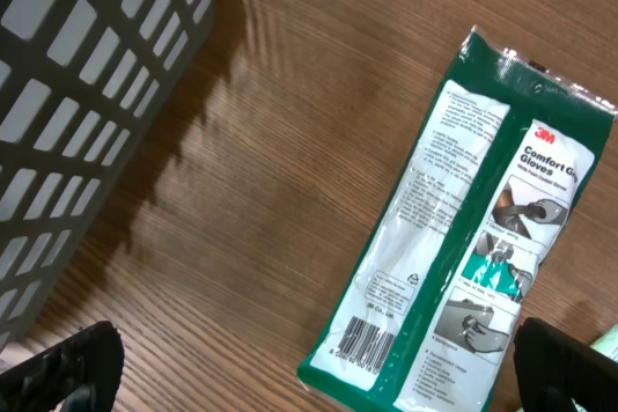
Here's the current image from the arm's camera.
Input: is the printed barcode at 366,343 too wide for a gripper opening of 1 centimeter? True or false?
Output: true
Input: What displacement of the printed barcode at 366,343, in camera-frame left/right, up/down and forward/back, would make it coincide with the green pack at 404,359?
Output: right 2.8 centimeters, down 1.2 centimeters, forward 0.1 centimeters
